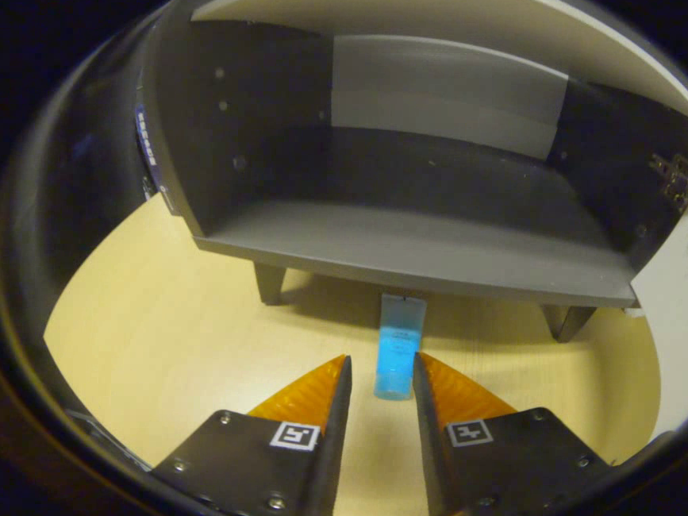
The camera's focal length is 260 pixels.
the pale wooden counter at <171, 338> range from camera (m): 0.232
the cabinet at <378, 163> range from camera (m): 0.238
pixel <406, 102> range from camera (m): 0.294
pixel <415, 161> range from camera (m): 0.241
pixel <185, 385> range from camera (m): 0.192
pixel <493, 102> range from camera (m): 0.249
